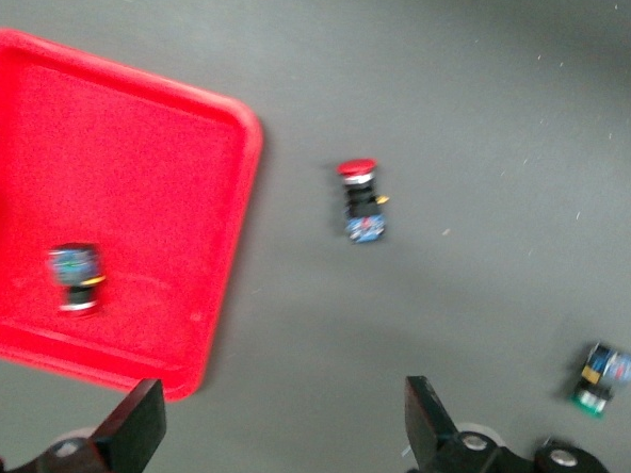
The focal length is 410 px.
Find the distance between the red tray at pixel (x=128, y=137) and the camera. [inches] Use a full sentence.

The camera sees the red tray at pixel (x=128, y=137) at a depth of 16.0 in.

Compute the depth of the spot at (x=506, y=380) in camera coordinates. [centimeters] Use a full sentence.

Relative to the camera, the spot at (x=506, y=380) sits at a depth of 46.8 cm.

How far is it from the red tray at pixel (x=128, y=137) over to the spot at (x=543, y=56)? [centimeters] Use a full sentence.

The distance separating the red tray at pixel (x=128, y=137) and the spot at (x=543, y=56) is roughly 40.2 cm.

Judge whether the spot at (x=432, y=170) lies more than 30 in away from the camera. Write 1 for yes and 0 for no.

0

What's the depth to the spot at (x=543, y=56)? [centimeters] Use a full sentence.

Measured from the camera, the spot at (x=543, y=56) is 38.7 cm away.

